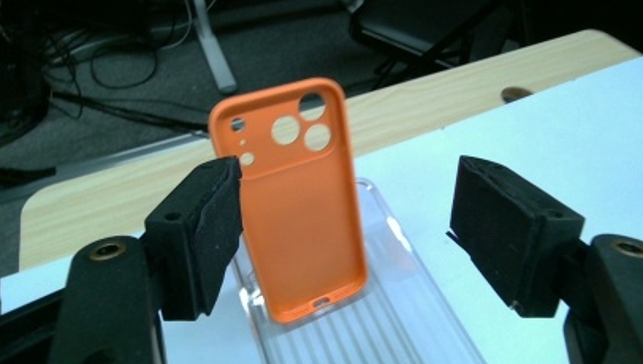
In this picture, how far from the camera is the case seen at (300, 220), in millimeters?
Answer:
The distance from the camera to the case seen at (300, 220) is 218 millimeters.
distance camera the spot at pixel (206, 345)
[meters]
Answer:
The spot at pixel (206, 345) appears at a camera distance of 0.231 meters.
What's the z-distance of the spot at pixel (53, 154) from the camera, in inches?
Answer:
From the lens, the spot at pixel (53, 154) is about 44.3 inches away.
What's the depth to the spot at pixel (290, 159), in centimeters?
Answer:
The z-distance from the camera to the spot at pixel (290, 159) is 20.2 centimeters.
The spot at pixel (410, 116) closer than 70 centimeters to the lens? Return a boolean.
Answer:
True
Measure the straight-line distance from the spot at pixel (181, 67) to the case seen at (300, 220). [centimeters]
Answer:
Taking depth into account, the spot at pixel (181, 67) and the case seen at (300, 220) are 141.7 centimeters apart.
